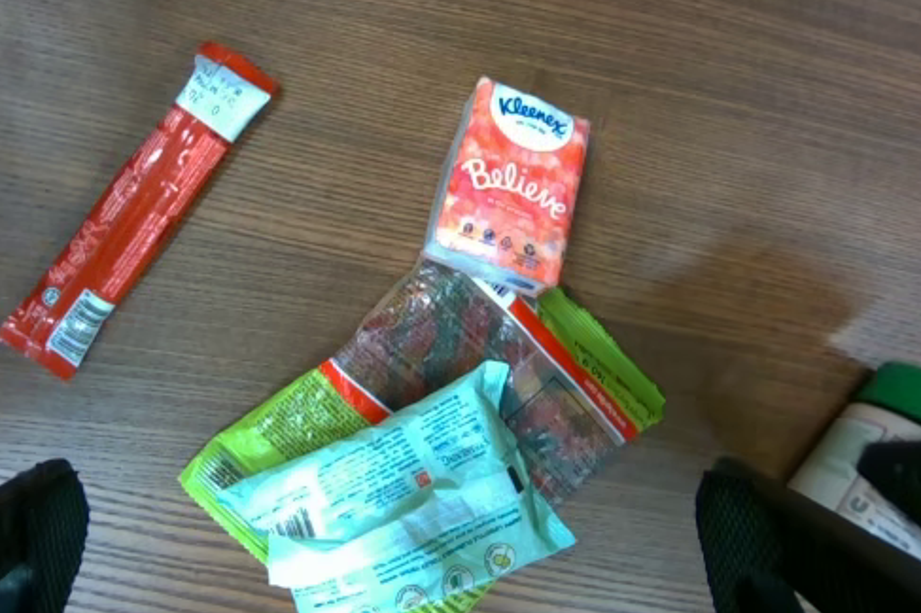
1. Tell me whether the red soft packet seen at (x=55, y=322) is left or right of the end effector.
From what I can see, left.
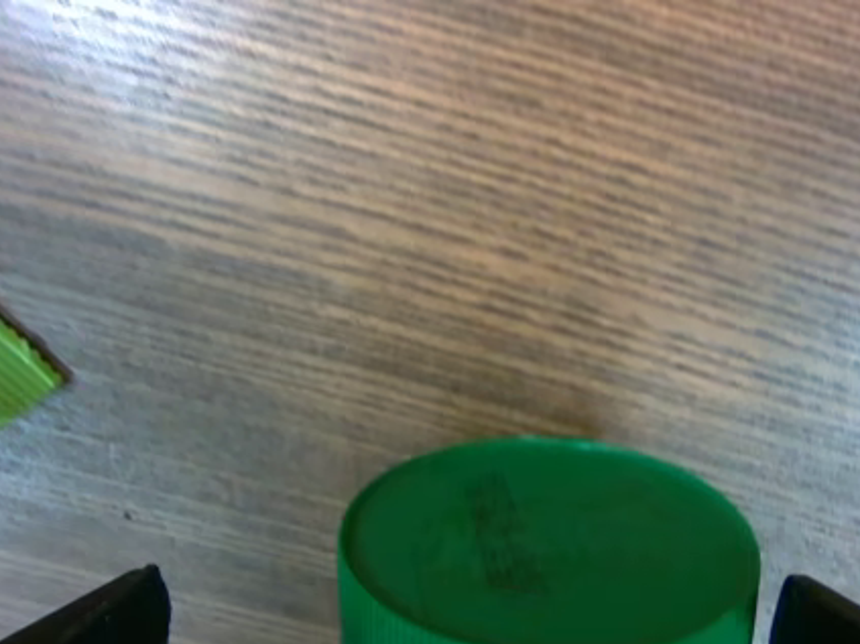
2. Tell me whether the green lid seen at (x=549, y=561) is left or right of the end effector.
From what I can see, right.
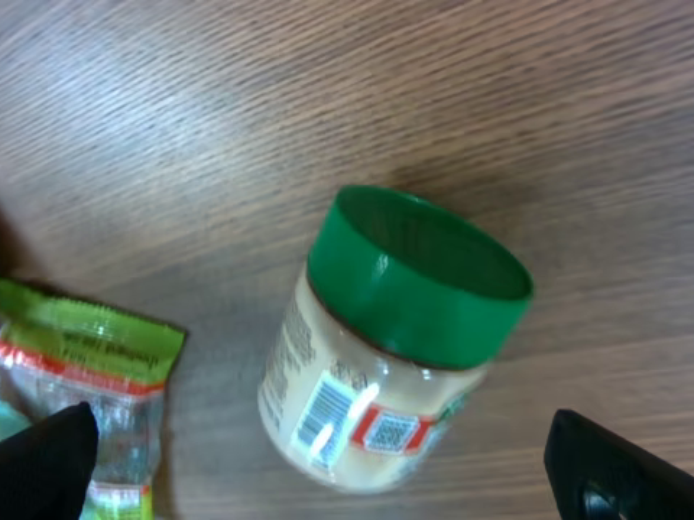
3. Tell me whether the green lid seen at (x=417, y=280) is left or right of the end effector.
From what I can see, right.
